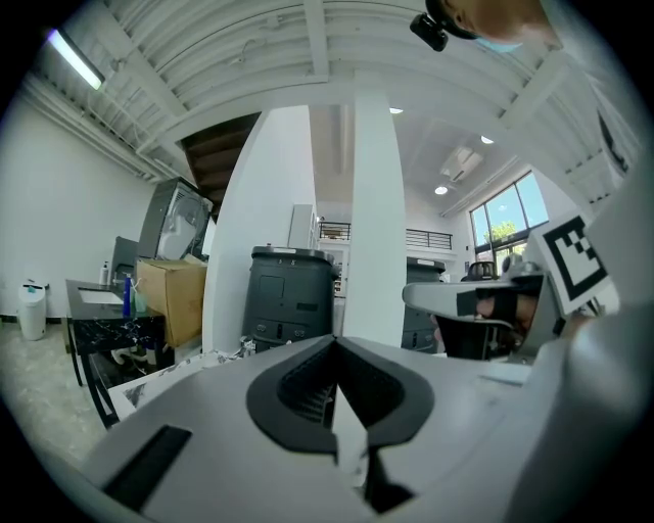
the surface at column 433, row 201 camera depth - 19 feet
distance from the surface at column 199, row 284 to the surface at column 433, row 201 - 26 feet
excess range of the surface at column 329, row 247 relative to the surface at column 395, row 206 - 19 feet
